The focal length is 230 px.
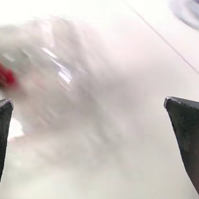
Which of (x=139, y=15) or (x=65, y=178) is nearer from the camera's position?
(x=65, y=178)

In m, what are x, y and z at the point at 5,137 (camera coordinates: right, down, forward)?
(-0.038, 0.015, 0.090)

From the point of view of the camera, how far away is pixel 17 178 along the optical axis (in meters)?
0.245

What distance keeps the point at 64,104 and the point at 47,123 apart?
1.36 inches

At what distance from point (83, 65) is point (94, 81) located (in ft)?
0.106

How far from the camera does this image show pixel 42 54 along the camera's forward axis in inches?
13.51

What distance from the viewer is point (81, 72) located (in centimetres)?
32.7

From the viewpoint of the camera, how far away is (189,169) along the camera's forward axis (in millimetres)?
90

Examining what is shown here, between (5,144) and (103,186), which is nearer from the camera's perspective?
(5,144)

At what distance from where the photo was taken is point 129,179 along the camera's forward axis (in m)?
0.256

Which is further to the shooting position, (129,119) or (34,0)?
(34,0)

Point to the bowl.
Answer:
(38, 75)

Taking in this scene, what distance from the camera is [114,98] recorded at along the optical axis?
1.016ft

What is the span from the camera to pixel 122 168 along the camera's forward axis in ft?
0.859

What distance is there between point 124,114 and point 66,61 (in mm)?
117

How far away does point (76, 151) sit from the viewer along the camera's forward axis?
26.8 centimetres

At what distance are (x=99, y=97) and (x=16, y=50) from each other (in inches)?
5.90

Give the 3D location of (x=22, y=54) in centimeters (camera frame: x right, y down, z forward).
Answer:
(-11.7, -6.8, 34.0)
